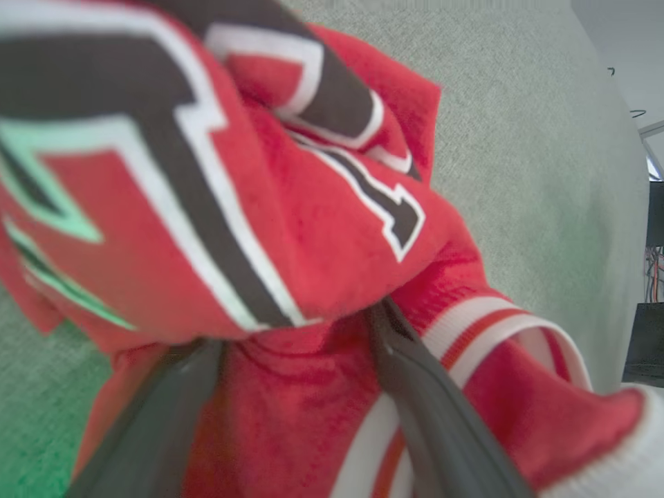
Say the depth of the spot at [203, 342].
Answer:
7.8 cm.
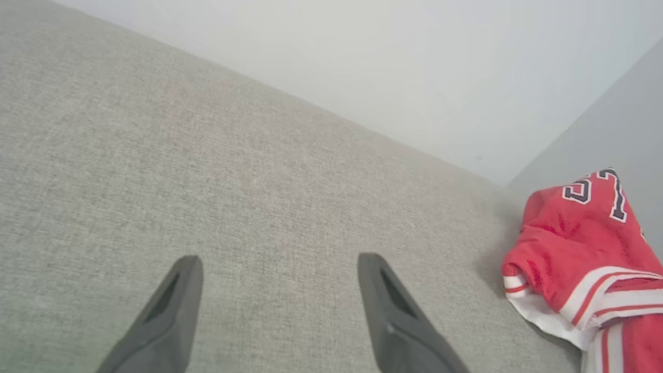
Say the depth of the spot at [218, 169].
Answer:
25.3 cm.
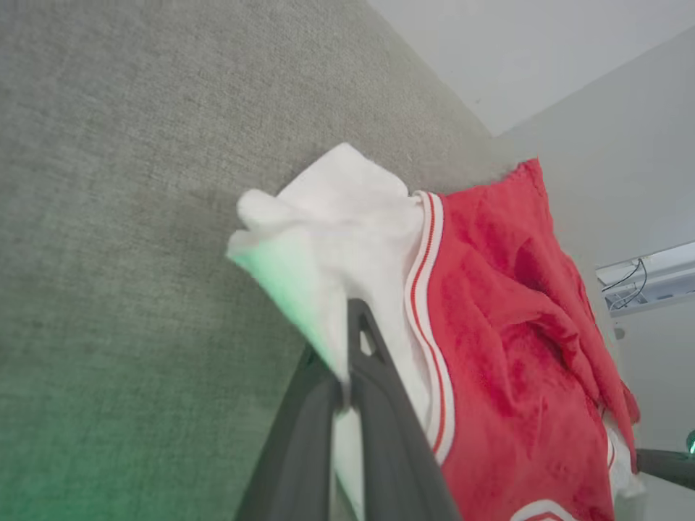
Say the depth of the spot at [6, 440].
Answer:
7.8 cm.
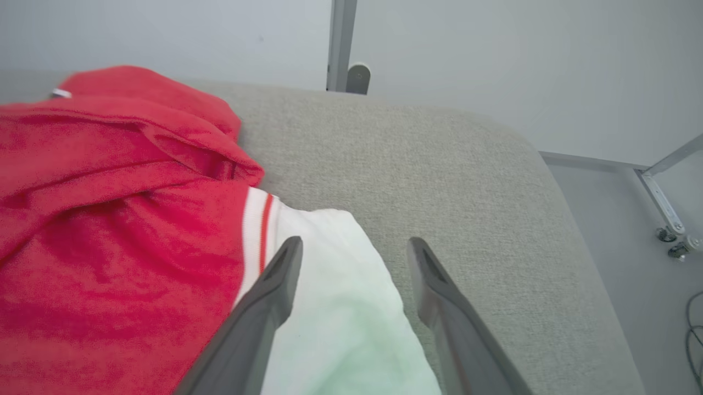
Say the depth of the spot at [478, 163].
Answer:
28.2 cm.
